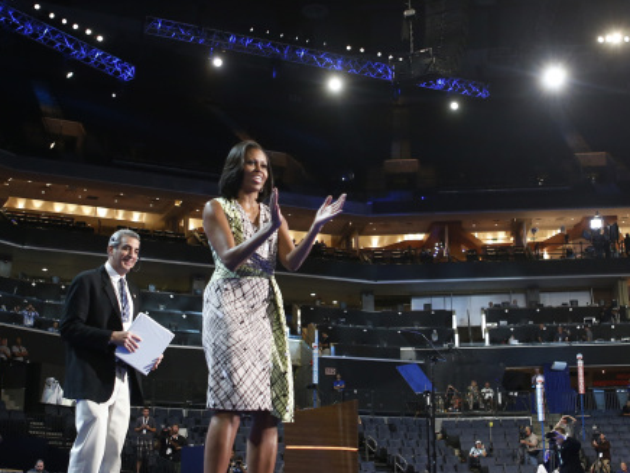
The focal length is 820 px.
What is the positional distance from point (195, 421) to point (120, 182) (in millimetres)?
15570

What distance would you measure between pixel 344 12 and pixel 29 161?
1486cm

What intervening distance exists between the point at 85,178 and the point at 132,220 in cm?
552

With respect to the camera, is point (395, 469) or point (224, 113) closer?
point (395, 469)

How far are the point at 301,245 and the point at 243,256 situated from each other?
0.40 meters

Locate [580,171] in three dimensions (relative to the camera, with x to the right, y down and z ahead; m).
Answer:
(12.18, -3.00, 36.82)

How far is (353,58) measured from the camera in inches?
1256

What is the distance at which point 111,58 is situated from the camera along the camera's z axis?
31.6m

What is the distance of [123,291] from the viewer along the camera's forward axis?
4886 mm

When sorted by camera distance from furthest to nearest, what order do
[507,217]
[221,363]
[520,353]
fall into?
[507,217], [520,353], [221,363]

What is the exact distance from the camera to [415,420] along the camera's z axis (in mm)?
23056

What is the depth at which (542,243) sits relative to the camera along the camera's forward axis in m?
38.3

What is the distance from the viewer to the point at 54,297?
1059 inches

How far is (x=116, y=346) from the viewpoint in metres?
4.41

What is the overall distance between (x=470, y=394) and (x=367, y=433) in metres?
5.18

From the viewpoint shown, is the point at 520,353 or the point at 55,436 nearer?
the point at 55,436

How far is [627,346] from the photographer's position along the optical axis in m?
28.7

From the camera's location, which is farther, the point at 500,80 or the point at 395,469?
the point at 500,80

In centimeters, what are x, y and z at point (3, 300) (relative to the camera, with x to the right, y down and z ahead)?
(-870, 178, 2354)

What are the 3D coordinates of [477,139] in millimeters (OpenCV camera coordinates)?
(7879, -4698, 39181)

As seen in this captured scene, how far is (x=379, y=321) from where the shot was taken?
30003 millimetres

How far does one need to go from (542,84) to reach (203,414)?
78.3 feet

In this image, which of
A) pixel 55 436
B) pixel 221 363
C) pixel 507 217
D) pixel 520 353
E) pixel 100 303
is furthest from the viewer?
pixel 507 217
